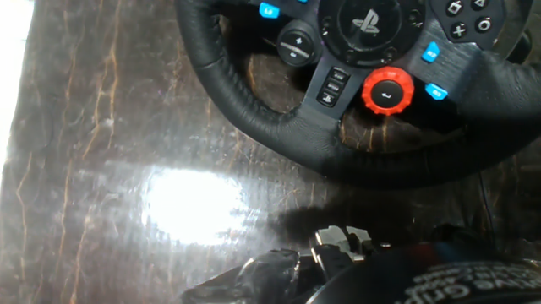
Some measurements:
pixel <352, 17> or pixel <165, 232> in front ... pixel <352, 17>
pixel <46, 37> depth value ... 41 centimetres
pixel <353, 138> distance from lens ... 41 centimetres
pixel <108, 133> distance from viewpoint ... 40 centimetres
